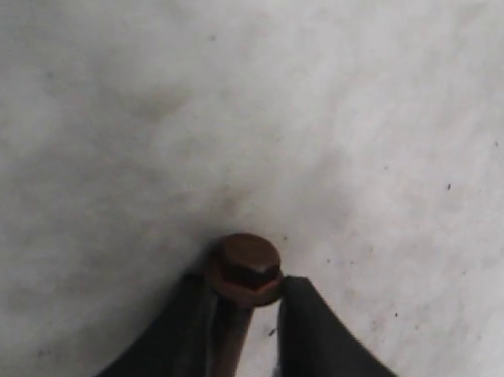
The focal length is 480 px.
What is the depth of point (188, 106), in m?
0.09
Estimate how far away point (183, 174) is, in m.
0.10
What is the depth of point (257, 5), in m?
0.09
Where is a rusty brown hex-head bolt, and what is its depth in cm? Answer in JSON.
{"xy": [243, 271], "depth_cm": 10.3}
